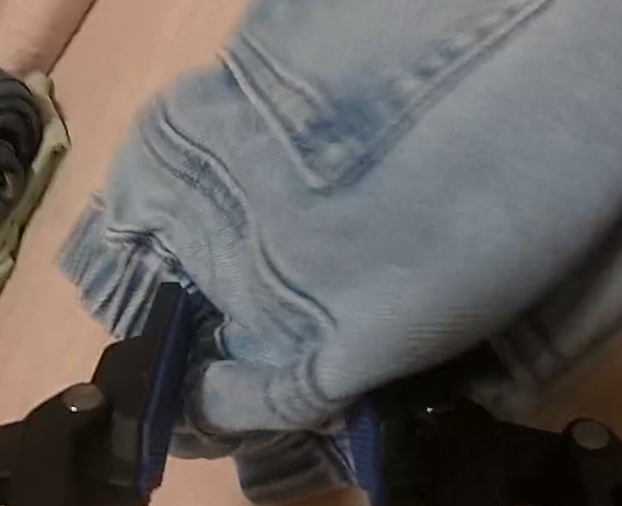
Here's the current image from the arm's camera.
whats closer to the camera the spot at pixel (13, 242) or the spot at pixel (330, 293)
the spot at pixel (330, 293)
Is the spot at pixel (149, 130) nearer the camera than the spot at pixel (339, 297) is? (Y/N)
N
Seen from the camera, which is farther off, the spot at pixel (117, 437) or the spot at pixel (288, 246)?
the spot at pixel (288, 246)
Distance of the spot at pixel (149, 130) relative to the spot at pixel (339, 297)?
8.6cm
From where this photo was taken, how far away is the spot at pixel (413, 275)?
9.6cm
